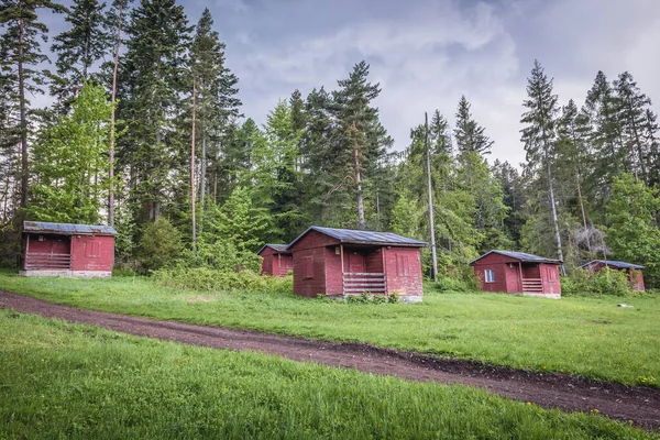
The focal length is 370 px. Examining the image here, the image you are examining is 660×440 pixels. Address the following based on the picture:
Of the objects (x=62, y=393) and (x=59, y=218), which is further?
(x=59, y=218)

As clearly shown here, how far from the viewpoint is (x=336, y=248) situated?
22859mm

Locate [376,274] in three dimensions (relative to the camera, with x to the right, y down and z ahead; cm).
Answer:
(286, 333, 2252)

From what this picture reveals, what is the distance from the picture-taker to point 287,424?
3.88 meters

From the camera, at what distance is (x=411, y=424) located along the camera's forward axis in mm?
3994

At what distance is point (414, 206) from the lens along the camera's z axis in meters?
36.3

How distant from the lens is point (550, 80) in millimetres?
37125

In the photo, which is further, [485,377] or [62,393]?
[485,377]

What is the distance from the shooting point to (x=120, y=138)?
36906 millimetres

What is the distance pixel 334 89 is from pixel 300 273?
70.7ft

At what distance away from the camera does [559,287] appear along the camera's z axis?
35.8 metres

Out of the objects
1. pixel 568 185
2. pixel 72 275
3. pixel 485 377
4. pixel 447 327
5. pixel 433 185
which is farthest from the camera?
pixel 568 185

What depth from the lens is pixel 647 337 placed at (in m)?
11.0

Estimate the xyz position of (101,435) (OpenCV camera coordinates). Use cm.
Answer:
(-216, 204, 348)

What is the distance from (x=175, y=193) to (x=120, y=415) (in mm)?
39571

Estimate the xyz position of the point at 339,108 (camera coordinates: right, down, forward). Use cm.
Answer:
(93, -1108, 3650)

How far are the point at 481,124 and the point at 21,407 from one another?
57454mm

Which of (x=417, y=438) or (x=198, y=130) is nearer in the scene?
(x=417, y=438)

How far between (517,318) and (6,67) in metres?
20.9

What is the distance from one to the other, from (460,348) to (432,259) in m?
26.9

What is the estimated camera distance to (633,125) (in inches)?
1822

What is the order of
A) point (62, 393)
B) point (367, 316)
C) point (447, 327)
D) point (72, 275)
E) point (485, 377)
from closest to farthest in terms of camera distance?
point (62, 393) < point (485, 377) < point (447, 327) < point (367, 316) < point (72, 275)

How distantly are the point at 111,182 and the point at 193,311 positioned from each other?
2188 centimetres
